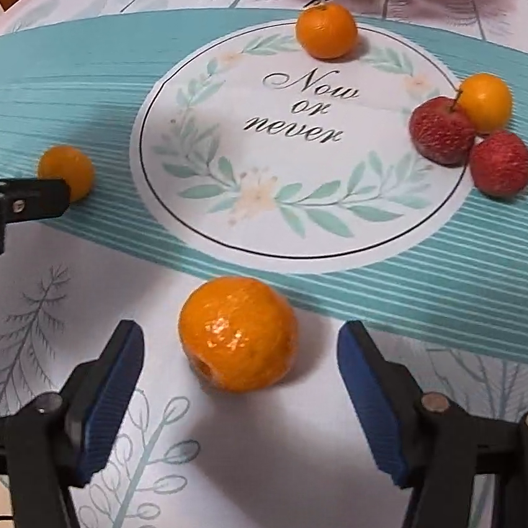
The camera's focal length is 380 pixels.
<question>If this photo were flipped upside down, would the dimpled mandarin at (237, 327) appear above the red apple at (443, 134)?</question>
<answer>Yes.</answer>
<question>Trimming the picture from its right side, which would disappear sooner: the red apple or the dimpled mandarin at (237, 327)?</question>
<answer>The red apple.</answer>
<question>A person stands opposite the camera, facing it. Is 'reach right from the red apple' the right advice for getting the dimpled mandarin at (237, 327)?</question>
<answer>Yes.</answer>
